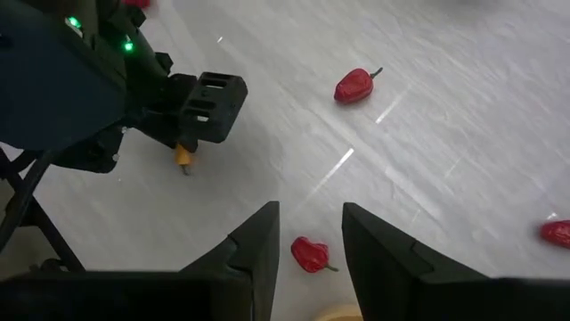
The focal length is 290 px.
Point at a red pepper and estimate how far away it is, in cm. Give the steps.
Pixel: (309, 252)
Opposite edges: (303, 236), (319, 270)
Span in pixels = sqrt((319 - 303)^2 + (270 - 236)^2) = 38 px
True span: about 3.3 cm
Distance = focal length * true span / span in pixels = 290 * 3.3 / 38 = 25.2 cm
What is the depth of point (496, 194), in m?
0.26
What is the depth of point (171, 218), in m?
0.31
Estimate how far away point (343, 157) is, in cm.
28.8
